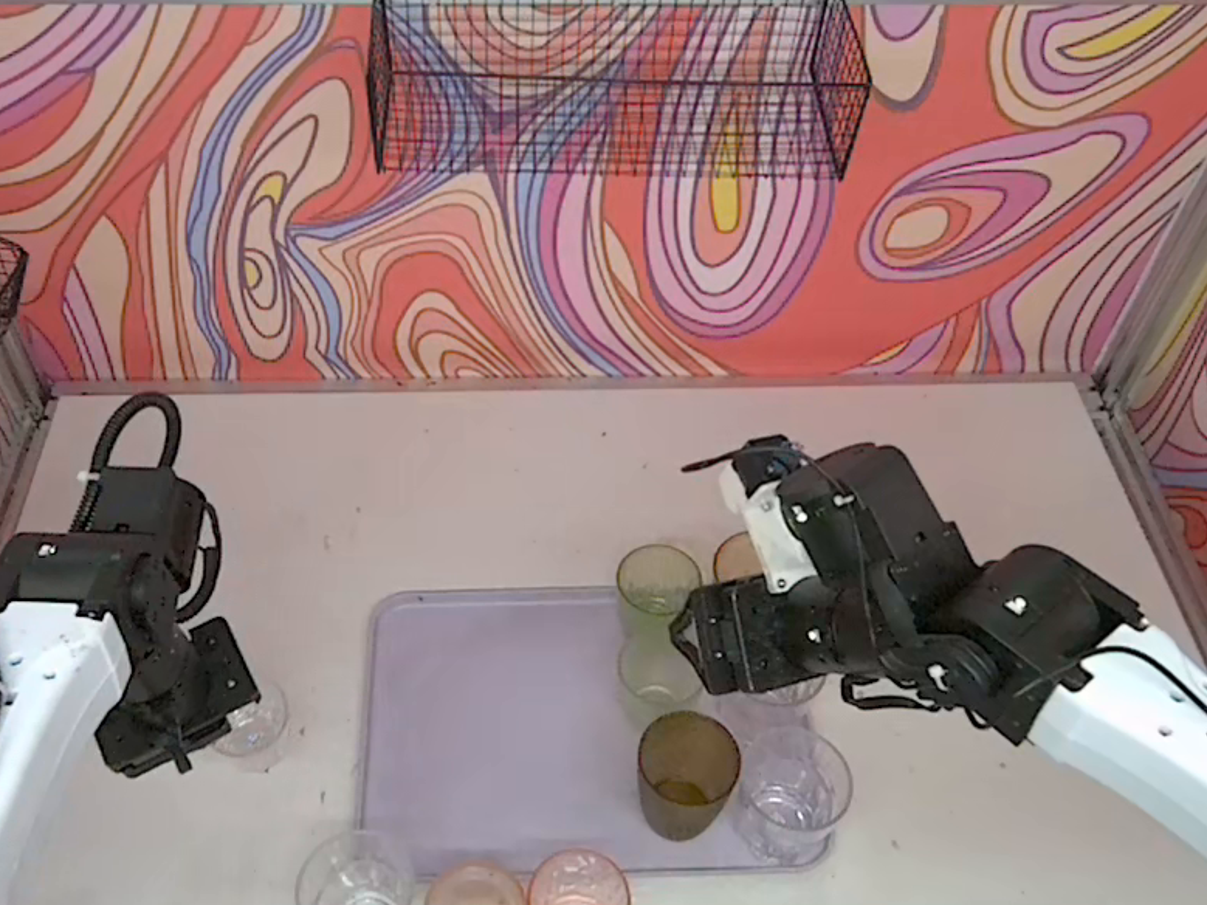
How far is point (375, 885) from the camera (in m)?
0.873
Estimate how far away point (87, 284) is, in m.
1.162
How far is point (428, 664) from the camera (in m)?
1.013
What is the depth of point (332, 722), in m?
0.974
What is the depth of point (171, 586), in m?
0.618
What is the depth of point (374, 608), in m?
1.047
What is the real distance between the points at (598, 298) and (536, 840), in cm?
56.9
